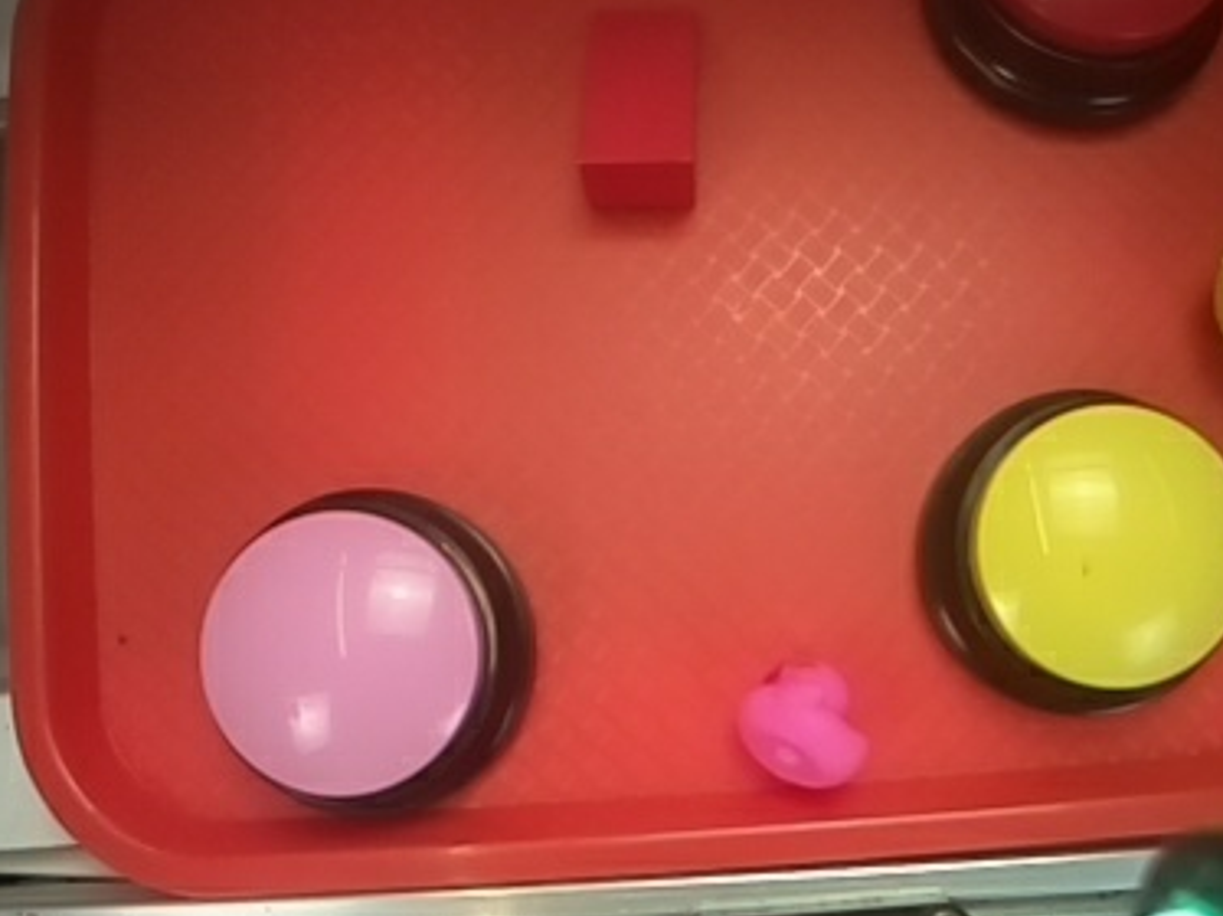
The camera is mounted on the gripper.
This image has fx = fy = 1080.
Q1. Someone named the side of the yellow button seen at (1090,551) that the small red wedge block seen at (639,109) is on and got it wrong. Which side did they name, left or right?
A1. right

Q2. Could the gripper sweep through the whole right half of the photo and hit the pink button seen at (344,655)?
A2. no

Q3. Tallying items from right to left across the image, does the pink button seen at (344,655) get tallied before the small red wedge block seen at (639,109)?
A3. no

